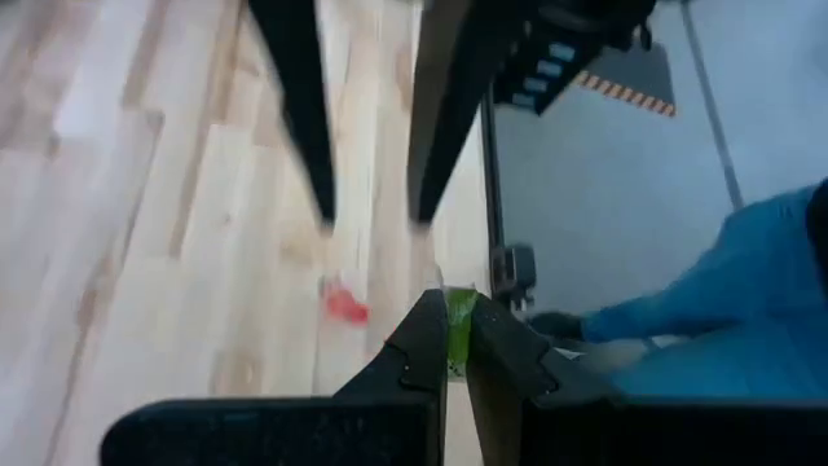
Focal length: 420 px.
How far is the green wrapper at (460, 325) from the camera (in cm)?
10.0
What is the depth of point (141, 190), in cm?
39.6
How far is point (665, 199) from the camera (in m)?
2.088
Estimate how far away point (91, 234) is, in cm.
37.0
